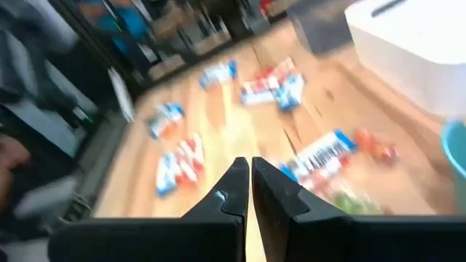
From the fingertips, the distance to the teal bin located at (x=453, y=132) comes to 14 centimeters.
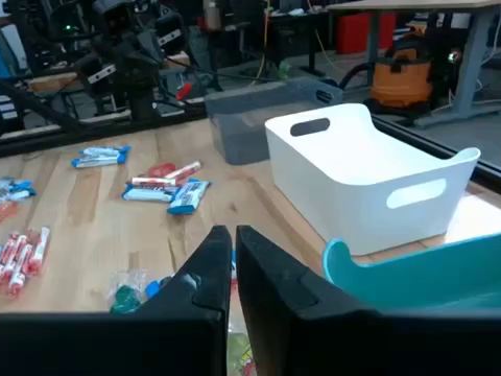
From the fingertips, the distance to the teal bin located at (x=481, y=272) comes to 24 centimeters.
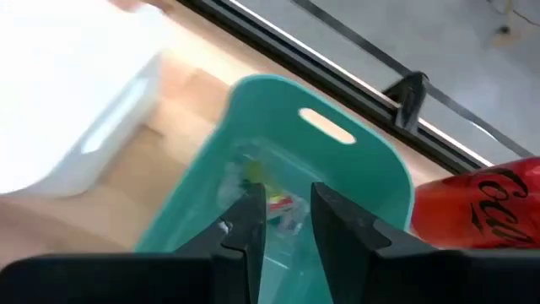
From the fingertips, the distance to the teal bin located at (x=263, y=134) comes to 13 centimeters.
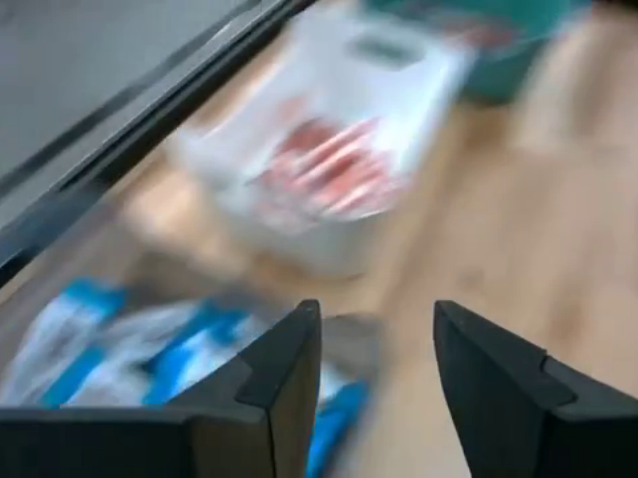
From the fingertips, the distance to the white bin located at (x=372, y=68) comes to 31 centimeters.
